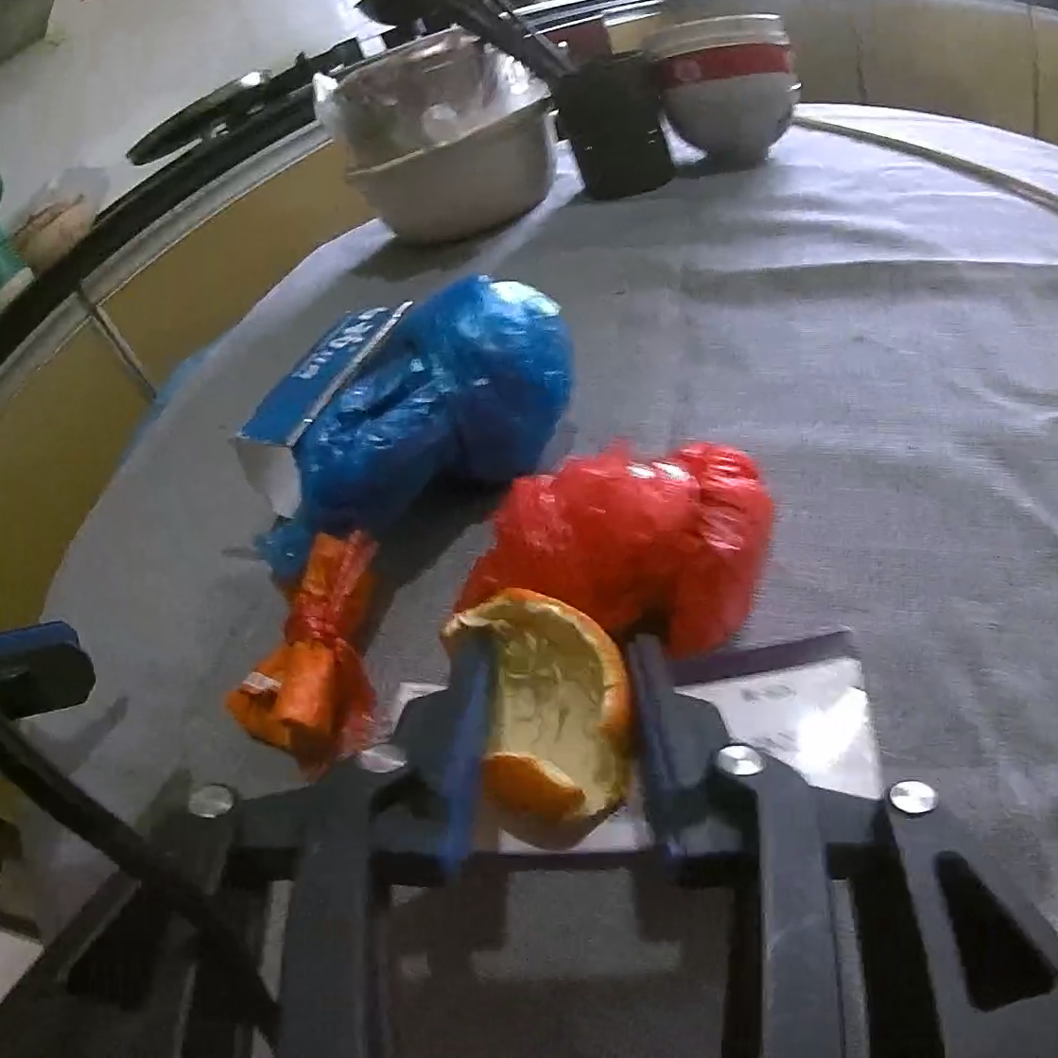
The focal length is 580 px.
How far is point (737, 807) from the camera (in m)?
0.070
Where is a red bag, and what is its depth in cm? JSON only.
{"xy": [615, 535], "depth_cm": 12.7}
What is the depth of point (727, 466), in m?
0.141
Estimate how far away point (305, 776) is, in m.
0.154
